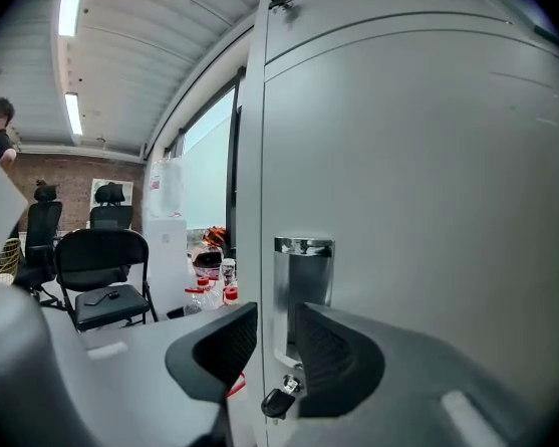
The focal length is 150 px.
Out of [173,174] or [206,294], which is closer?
[206,294]

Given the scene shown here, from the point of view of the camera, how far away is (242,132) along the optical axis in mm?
127

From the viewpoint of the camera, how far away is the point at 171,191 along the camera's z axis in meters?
0.945

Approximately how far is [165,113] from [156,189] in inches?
81.92

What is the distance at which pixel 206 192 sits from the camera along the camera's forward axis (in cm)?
162.4

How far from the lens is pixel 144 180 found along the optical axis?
3035 millimetres

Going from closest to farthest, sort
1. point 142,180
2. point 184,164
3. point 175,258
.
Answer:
point 175,258, point 184,164, point 142,180

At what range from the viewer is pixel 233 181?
3.907ft

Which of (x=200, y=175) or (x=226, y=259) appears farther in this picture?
(x=200, y=175)

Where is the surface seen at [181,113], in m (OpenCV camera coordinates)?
(-1.519, -1.739, 1.820)

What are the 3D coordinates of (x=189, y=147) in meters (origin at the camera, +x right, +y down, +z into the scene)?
(-1.440, -1.237, 2.083)

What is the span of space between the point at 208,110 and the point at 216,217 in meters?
1.634

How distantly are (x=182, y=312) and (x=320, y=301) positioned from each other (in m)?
1.197

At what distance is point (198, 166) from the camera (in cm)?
180.3

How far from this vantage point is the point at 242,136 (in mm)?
126

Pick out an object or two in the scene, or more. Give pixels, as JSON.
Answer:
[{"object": "locker handle", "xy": [303, 268]}]

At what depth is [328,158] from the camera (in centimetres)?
9.8

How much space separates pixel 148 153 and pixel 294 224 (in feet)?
15.006
